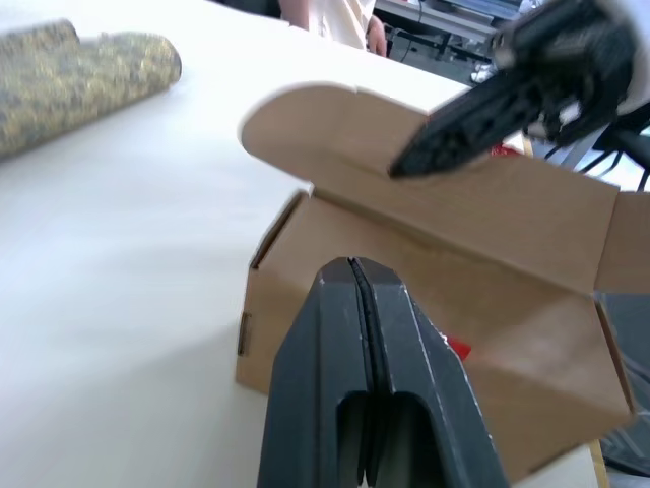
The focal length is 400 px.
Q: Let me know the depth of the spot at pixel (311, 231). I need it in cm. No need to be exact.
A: 17
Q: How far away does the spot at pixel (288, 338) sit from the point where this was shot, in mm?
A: 68
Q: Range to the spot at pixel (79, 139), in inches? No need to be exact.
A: 12
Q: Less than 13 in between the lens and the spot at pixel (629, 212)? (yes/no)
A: Yes.
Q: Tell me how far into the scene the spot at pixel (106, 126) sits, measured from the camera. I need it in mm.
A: 334
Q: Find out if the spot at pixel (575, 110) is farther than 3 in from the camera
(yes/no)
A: Yes.
